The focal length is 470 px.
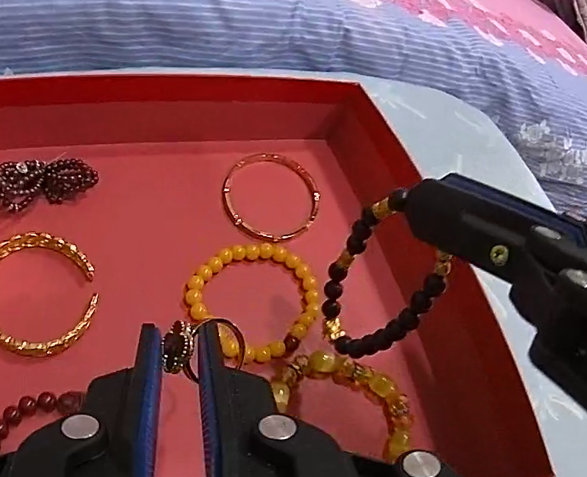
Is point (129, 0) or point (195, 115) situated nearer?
point (195, 115)

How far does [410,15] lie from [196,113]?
11.79 inches

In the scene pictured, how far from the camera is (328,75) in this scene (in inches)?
14.40

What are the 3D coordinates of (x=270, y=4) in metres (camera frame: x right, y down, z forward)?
(-0.011, -0.187, 0.346)

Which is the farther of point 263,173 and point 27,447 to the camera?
point 263,173

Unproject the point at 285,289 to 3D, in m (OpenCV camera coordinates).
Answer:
(-0.004, 0.025, 0.231)

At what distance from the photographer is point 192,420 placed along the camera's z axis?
0.586 ft

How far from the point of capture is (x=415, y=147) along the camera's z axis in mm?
340

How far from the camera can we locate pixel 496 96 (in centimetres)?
47.7

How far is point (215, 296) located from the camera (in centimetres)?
21.5

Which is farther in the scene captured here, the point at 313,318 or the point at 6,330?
the point at 313,318

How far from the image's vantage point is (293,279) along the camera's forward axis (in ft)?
0.77

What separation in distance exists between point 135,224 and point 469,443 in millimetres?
200

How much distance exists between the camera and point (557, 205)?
599mm

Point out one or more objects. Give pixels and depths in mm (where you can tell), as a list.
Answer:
- twisted gold cuff (36, 293): 183 mm
- black-and-gold bead bracelet (337, 280)
- dark stone (187, 347)

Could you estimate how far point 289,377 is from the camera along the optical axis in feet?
0.66

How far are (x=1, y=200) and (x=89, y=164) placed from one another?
54 mm

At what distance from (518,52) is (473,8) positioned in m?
0.10
